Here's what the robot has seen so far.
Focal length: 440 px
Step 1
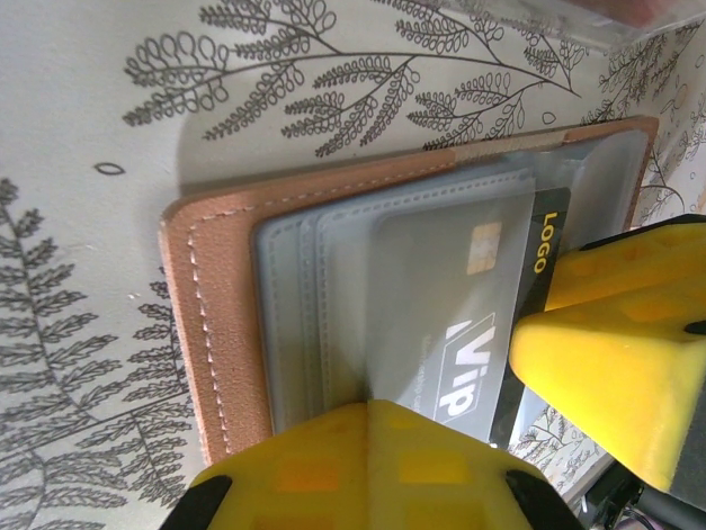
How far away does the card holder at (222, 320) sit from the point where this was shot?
7.0cm
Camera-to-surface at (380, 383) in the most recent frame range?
9.3cm
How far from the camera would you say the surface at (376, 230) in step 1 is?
7.9cm
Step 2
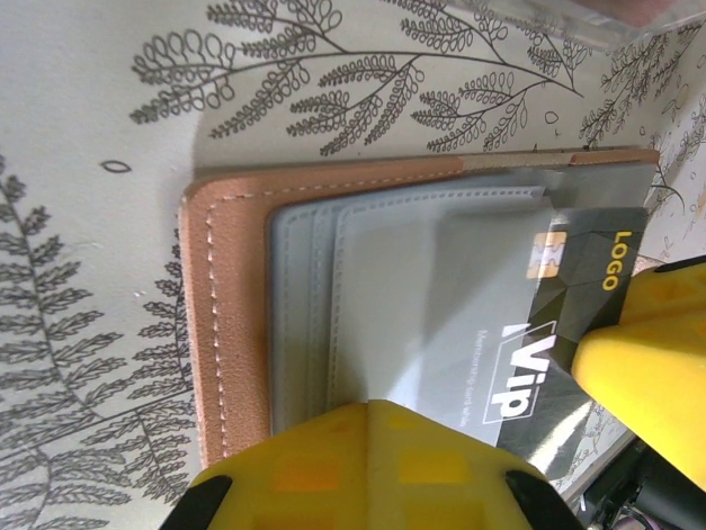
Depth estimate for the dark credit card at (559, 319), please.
10.9cm
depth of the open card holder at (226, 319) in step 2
7.0cm
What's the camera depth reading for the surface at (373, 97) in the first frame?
7.7cm
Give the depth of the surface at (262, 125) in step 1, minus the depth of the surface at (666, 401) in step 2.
-3.0cm
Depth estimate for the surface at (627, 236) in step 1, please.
12.6cm
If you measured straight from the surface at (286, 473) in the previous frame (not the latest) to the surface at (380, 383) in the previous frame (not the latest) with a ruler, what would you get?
3.3cm
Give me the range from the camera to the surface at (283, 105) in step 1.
6.7cm
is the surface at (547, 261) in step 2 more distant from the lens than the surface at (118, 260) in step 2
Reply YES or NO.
YES
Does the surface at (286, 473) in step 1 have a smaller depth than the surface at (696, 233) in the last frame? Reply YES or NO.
YES
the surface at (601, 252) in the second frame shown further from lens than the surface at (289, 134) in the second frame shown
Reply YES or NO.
YES
